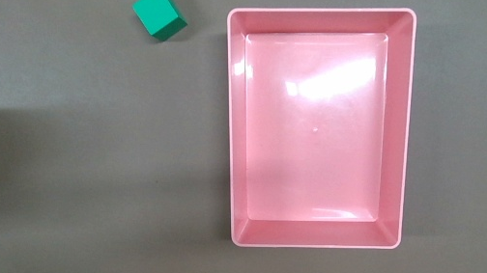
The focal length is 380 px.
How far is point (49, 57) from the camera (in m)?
0.586
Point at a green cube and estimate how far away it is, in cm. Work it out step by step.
Position in the image: (161, 18)
Endpoints: (143, 25), (174, 4)
Apparent span = √((174 - 143)² + (25 - 4)²) = 37 px
Real span ≈ 5.4 cm
Depth = focal length × real span / apparent span = 380 × 5.4 / 37 = 55.5 cm
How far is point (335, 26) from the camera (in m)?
0.536
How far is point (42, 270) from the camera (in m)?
0.667
